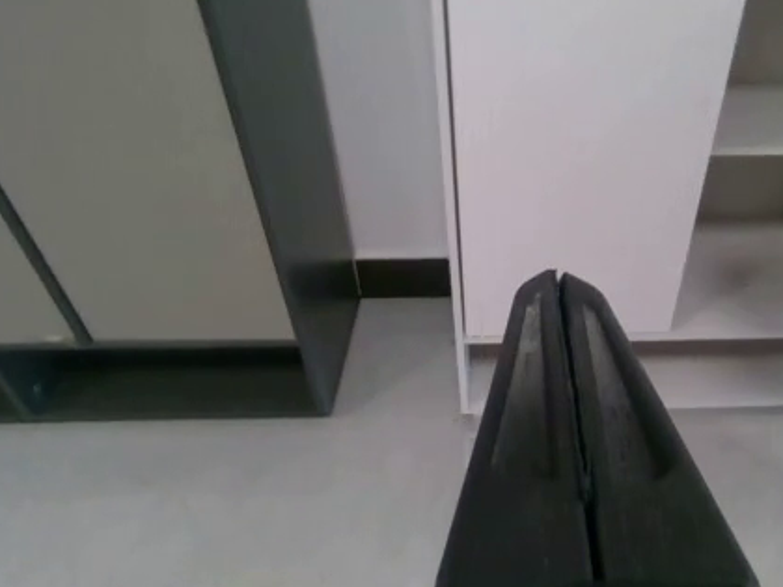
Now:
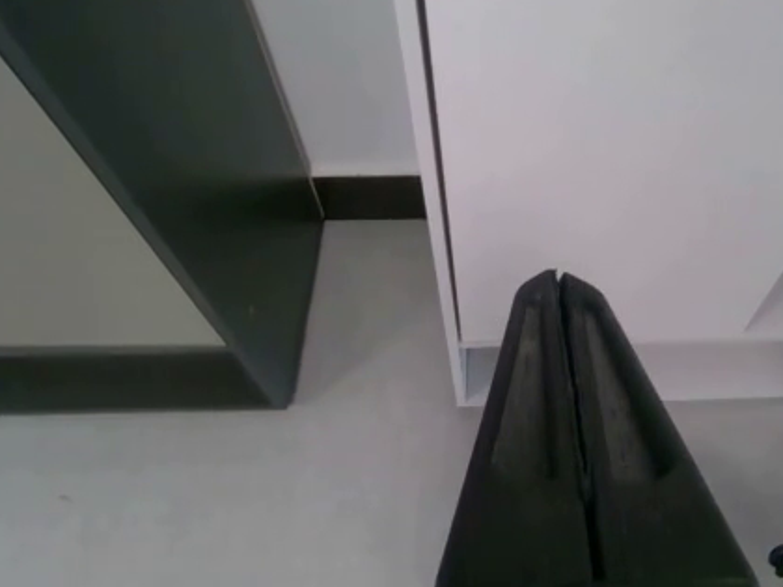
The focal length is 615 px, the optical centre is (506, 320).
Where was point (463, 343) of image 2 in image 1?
[468, 341]
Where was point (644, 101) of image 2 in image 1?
[571, 142]
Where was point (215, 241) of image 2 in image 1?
[298, 266]
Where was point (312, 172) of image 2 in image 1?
[355, 255]
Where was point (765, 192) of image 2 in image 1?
[656, 206]
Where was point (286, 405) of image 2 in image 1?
[326, 416]
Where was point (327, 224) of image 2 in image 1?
[362, 301]
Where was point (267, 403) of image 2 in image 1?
[314, 409]
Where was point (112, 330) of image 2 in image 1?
[217, 330]
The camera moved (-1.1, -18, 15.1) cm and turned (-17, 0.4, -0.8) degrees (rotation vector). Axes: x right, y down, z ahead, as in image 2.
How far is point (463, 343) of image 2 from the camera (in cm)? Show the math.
Same point in image 1: (468, 341)
Lens distortion: small
Without the rotation = (468, 341) rotated by (17, -0.4, 0.8) degrees = (463, 154)
Shift in y = 154 − 343 = -189 px
Pixels from centre = 154 − 320 = -166 px
Depth = (focal length × move down − pixels from centre × move ahead) ÷ shift = (615 × (-18) − (-166) × 15.1) ÷ (-189) = (-11070 − (-2506.6)) ÷ (-189) = -8563.4 ÷ (-189) = 45.3 cm
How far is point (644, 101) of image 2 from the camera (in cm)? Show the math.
Same point in image 1: (571, 142)
Lens distortion: small
Without the rotation = (571, 142) rotated by (17, -0.4, 0.8) degrees = (580, -80)
Shift in y = -80 − 101 = -181 px
Pixels from centre = -80 − 320 = -400 px
Depth = (focal length × move down − pixels from centre × move ahead) ÷ shift = (615 × (-18) − (-400) × 15.1) ÷ (-181) = (-11070 − (-6040)) ÷ (-181) = -5030 ÷ (-181) = 27.8 cm
